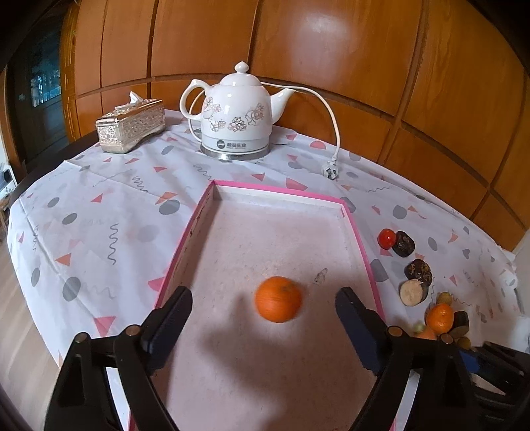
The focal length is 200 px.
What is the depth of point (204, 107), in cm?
32.8
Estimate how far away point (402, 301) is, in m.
0.195
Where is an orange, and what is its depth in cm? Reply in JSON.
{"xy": [277, 298], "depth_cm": 14.8}
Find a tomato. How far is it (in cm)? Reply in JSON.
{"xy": [387, 235], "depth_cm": 24.9}
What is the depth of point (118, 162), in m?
0.343
